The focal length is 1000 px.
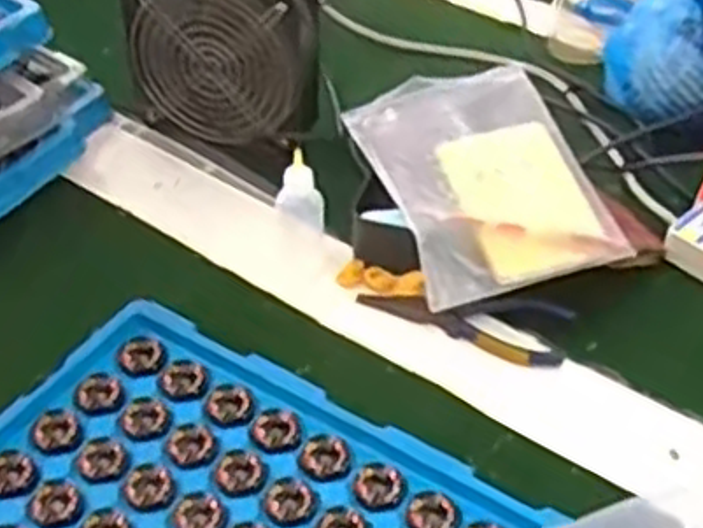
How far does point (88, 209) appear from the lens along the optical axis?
0.79m

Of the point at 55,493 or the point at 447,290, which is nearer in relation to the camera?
the point at 55,493

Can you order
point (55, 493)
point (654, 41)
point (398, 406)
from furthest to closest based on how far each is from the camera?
1. point (654, 41)
2. point (398, 406)
3. point (55, 493)

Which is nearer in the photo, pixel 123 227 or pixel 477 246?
pixel 477 246

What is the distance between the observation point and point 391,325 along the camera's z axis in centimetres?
71.3

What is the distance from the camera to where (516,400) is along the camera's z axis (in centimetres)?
65.7

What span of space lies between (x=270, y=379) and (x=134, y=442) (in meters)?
0.10

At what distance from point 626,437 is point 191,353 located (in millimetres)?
293

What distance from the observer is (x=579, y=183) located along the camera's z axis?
70.9cm

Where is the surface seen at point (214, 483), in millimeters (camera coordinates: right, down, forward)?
(-84, 134, 603)

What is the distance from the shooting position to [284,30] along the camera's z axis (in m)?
0.79

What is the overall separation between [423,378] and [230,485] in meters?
0.15

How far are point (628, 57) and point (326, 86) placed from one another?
25.7cm

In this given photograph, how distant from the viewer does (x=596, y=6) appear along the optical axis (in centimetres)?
93.9

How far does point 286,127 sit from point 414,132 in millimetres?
147

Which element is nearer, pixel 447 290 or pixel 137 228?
pixel 447 290

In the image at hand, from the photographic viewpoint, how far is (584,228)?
0.69 metres

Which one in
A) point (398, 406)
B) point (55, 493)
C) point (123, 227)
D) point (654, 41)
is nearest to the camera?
point (55, 493)

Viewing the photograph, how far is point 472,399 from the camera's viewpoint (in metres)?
0.65

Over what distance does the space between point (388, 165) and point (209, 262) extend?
15.7 centimetres

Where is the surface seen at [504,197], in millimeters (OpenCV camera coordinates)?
(105, -45, 703)

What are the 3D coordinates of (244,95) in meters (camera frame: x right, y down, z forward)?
(-0.087, -0.135, 0.836)

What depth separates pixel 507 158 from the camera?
28.52 inches
